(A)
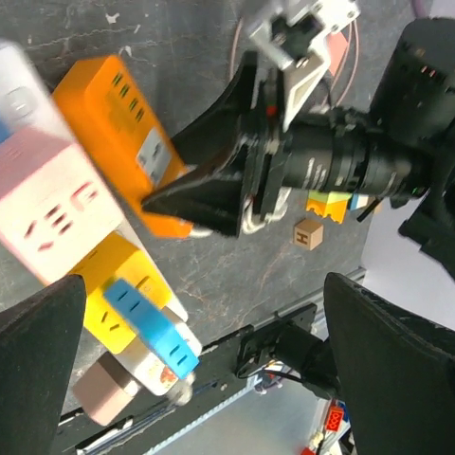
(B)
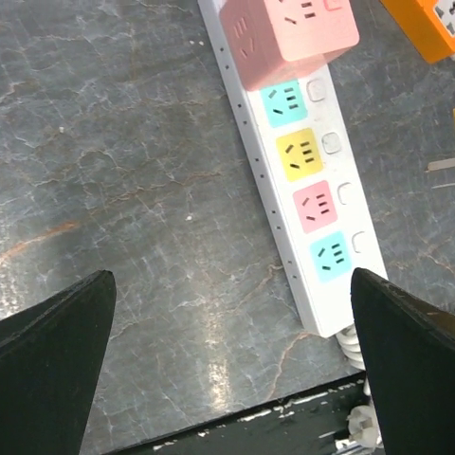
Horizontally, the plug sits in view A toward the left.
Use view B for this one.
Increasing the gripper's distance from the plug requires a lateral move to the left.
